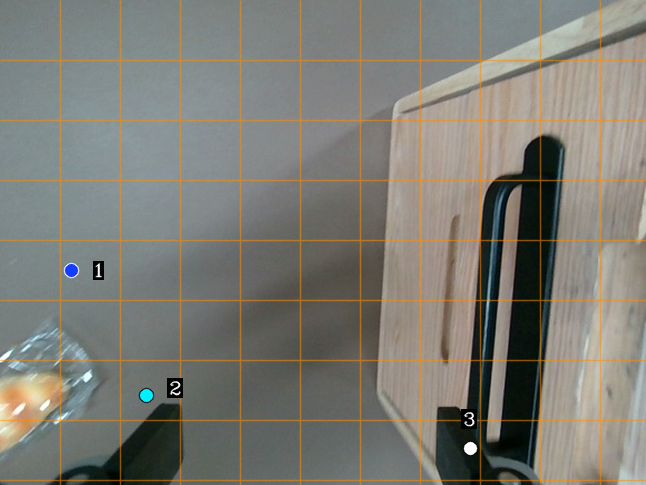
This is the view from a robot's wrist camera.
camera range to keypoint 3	11.5 cm
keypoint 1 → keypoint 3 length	40.1 cm
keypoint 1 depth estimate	40.6 cm
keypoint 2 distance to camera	43.4 cm
